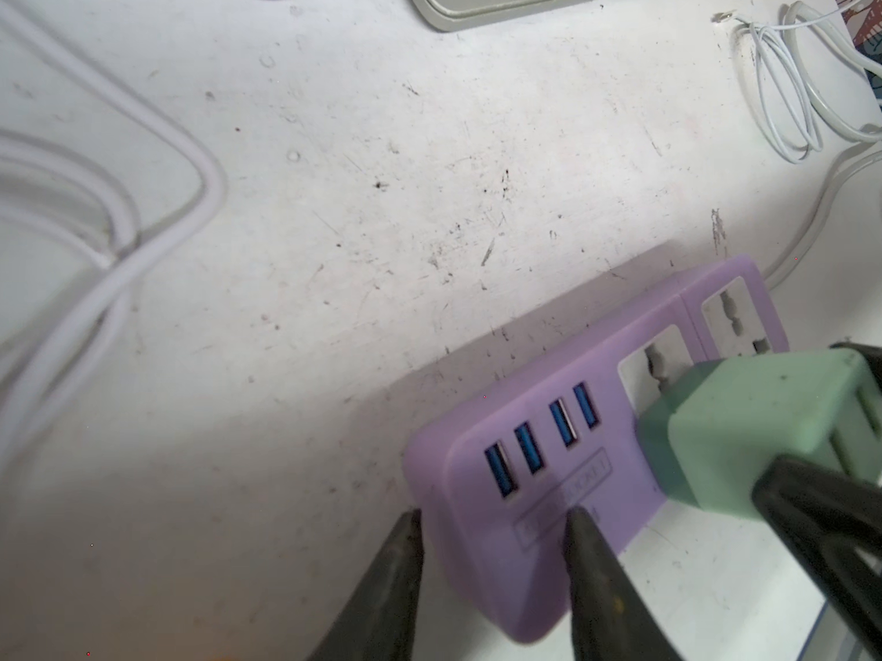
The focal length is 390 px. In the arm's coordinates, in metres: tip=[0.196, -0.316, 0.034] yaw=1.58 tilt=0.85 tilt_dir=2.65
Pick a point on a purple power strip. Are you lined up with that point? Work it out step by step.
Purple power strip: pixel (493, 522)
Going straight down, the gripper lands at: (488, 527)
Offset right in the picture ≈ -0.001 m
Offset up in the picture ≈ 0.002 m
Picture right, in the arm's axes = (cos(yaw), sin(yaw)) = (cos(1.58), sin(1.58)) = (-0.009, 1.000)
Picture up, in the arm's axes = (-sin(yaw), cos(yaw)) = (-1.000, -0.009)
Move = offset right × picture right + offset up × picture up = -0.001 × (-0.009, 1.000) + 0.002 × (-1.000, -0.009) = (-0.002, -0.001) m
Target = tip + move = (0.196, -0.316) + (-0.002, -0.001) = (0.194, -0.317) m
Length of the move = √((-0.002)² + (-0.001)²) = 0.002 m
Lined up (within 0.02 m)? 0.002 < 0.02, so yes
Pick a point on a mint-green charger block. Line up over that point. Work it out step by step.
Mint-green charger block: pixel (744, 410)
Going straight down, the gripper lands at: (488, 527)
Offset right in the picture ≈ 0.055 m
Offset up in the picture ≈ 0.025 m
Picture right, in the arm's axes = (cos(yaw), sin(yaw)) = (cos(1.58), sin(1.58)) = (-0.009, 1.000)
Picture up, in the arm's axes = (-sin(yaw), cos(yaw)) = (-1.000, -0.009)
Move = offset right × picture right + offset up × picture up = 0.055 × (-0.009, 1.000) + 0.025 × (-1.000, -0.009) = (-0.025, 0.055) m
Target = tip + move = (0.196, -0.316) + (-0.025, 0.055) = (0.171, -0.261) m
Length of the move = √((-0.025)² + 0.055²) = 0.060 m
Lined up already (within 0.02 m)? 0.060 ≥ 0.02, so no
